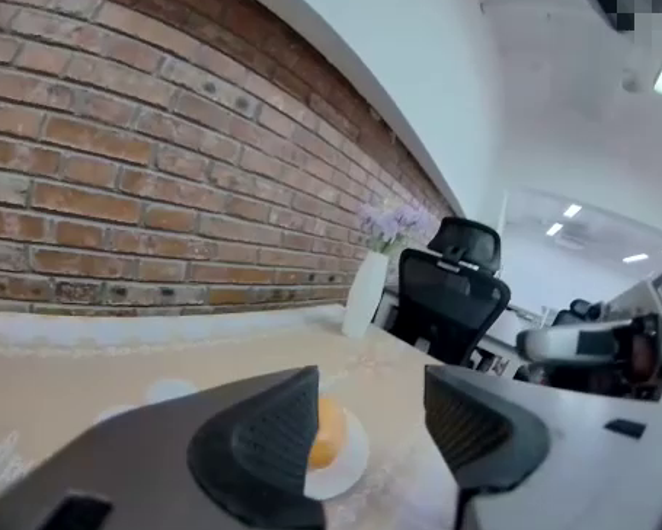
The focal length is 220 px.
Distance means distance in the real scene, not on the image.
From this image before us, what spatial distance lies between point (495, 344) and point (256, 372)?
3.211 ft

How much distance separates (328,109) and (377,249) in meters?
0.481

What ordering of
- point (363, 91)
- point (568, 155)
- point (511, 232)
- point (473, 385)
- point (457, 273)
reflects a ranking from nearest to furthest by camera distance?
point (473, 385), point (363, 91), point (457, 273), point (568, 155), point (511, 232)

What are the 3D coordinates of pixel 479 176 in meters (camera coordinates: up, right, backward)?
(0.826, 1.344, -1.644)

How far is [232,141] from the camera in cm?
47.5

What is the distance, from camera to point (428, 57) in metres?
0.612

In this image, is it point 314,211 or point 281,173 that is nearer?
point 281,173

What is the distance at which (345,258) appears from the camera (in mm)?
912

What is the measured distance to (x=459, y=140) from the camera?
3.482 ft

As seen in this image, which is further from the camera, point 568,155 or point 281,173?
point 568,155

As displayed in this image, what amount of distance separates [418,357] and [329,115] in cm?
75.1

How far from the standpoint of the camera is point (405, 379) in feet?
1.295

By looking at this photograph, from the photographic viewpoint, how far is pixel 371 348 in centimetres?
49.4

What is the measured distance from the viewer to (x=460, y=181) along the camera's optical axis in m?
1.273

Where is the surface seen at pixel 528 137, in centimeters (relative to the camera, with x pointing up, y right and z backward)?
(161.3, 238.5, -179.8)

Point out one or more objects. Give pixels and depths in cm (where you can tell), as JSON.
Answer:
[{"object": "food", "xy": [326, 430]}, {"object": "plate", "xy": [349, 460], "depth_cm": 20.2}, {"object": "black office chair", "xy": [447, 293], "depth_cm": 84.0}]

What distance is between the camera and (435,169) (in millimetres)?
998

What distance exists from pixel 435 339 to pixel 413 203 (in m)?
0.771
